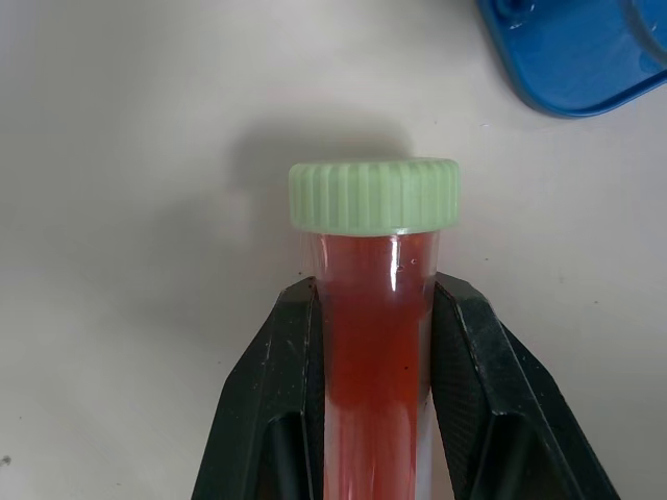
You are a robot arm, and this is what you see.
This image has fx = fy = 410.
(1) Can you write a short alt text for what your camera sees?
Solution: A black gripper holds a capped red tube above a pale surface, with part of a blue object in the top right corner.
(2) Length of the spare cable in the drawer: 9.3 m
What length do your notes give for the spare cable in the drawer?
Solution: The spare cable in the drawer is listed as 9.3 m long.
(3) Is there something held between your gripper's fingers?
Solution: Yes, a tube is held between them.
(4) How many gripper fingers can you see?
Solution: You can see two gripper fingers.
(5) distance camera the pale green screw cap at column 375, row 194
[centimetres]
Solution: Approximately 7.2 centimeters.
